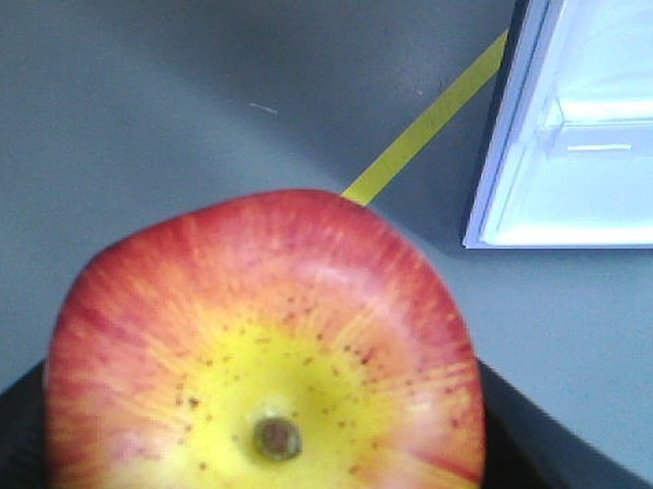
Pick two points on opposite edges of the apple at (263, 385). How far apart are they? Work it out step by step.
True span ≈ 6.3 cm
Opposite edges: (46, 385), (480, 385)
Span in the image = 480 - 46 = 434 px
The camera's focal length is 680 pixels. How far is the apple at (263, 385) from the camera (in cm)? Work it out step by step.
Depth = focal length × true span / span in the image = 680 × 6.3 / 434 = 9.9 cm
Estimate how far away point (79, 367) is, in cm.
9.6
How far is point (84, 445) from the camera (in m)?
0.09
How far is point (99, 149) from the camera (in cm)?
150.1
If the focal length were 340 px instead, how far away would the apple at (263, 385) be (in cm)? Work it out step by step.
Depth = focal length × true span / span in the image = 340 × 6.3 / 434 = 4.9 cm
